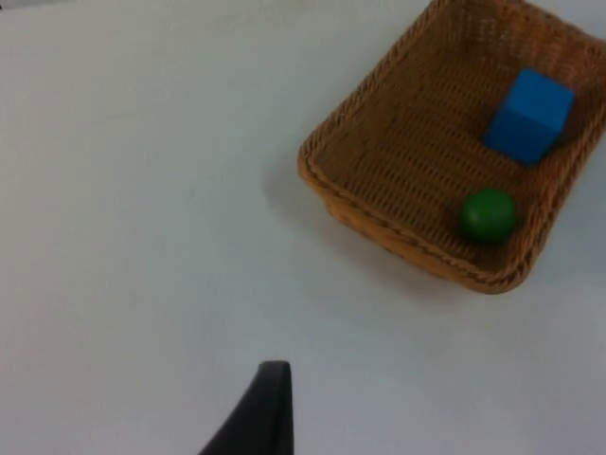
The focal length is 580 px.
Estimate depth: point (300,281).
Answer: 46 cm
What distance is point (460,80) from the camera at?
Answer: 57 cm
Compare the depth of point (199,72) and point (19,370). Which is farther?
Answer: point (199,72)
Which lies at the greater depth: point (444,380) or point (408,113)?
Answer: point (408,113)
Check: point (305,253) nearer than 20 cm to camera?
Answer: no
